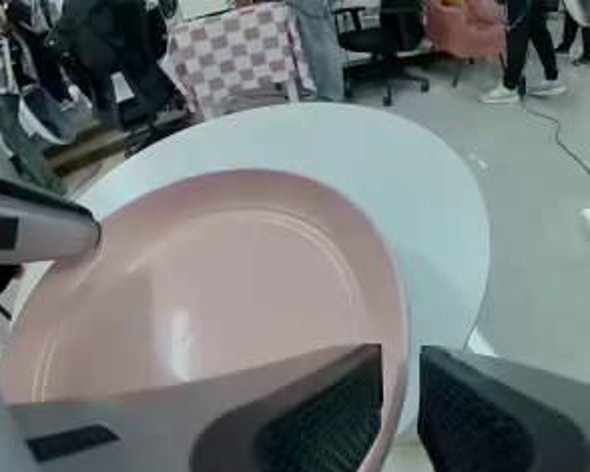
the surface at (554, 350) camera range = 60.6 cm.
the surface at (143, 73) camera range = 158.4 cm.
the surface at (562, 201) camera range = 90.0 cm.
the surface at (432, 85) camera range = 194.2 cm.
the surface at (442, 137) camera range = 143.0 cm.
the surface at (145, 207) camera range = 21.5 cm.
